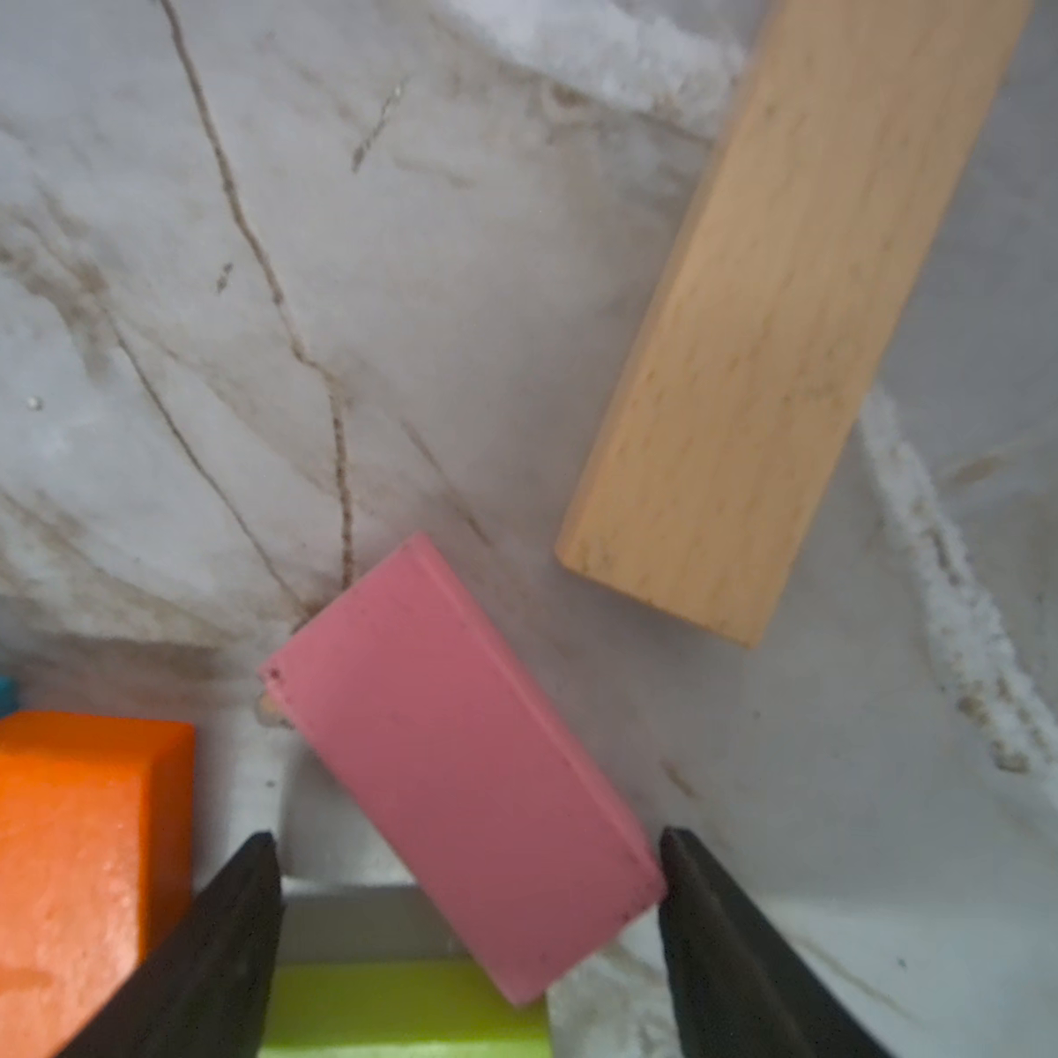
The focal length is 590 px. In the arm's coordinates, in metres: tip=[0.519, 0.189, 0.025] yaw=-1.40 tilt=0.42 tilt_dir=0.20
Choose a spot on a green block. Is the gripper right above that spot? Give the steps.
Green block: pixel (398, 1009)
Where the gripper would land: (476, 864)
Gap right in the image ≈ -0.012 m
Gap up in the image ≈ -0.018 m
Image right, in the arm's axes = (cos(yaw), sin(yaw)) = (cos(-1.40), sin(-1.40)) = (0.170, -0.985)
Image up, in the arm's axes = (-sin(yaw), cos(yaw)) = (0.985, 0.170)
Move = gap right · image right + gap up · image up = -0.012 · (0.170, -0.985) + (-0.018) · (0.985, 0.170) = (-0.020, 0.009) m
Target = tip + move = (0.519, 0.189) + (-0.020, 0.009) = (0.499, 0.198) m
Length of the move = √((-0.020)² + 0.009²) = 0.022 m
Lined up (within 0.02 m)? 0.022 ≥ 0.02, so no
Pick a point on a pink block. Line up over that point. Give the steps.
Pink block: pixel (464, 786)
Where the gripper would land: (476, 864)
Gap right in the image ≈ -0.002 m
Gap up in the image ≈ 0.018 m
Image right, in the arm's axes = (cos(yaw), sin(yaw)) = (cos(-1.40), sin(-1.40)) = (0.170, -0.985)
Image up, in the arm's axes = (-sin(yaw), cos(yaw)) = (0.985, 0.170)
Move = gap right · image right + gap up · image up = -0.002 · (0.170, -0.985) + 0.018 · (0.985, 0.170) = (0.017, 0.005) m
Target = tip + move = (0.519, 0.189) + (0.017, 0.005) = (0.536, 0.194) m
Length of the move = √(0.017² + 0.005²) = 0.018 m
Lined up to begin with (within 0.02 m)? 0.018 < 0.02, so yes
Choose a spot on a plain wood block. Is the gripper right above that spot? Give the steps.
Plain wood block: pixel (783, 321)
Where the gripper would land: (476, 864)
Gap right in the image ≈ 0.040 m
Gap up in the image ≈ 0.076 m
Image right, in the arm's axes = (cos(yaw), sin(yaw)) = (cos(-1.40), sin(-1.40)) = (0.170, -0.985)
Image up, in the arm's axes = (-sin(yaw), cos(yaw)) = (0.985, 0.170)
Move = gap right · image right + gap up · image up = 0.040 · (0.170, -0.985) + 0.076 · (0.985, 0.170) = (0.082, -0.026) m
Target = tip + move = (0.519, 0.189) + (0.082, -0.026) = (0.601, 0.163) m
Length of the move = √(0.082² + (-0.026)²) = 0.086 m
Lined up (within 0.02 m)? 0.086 ≥ 0.02, so no
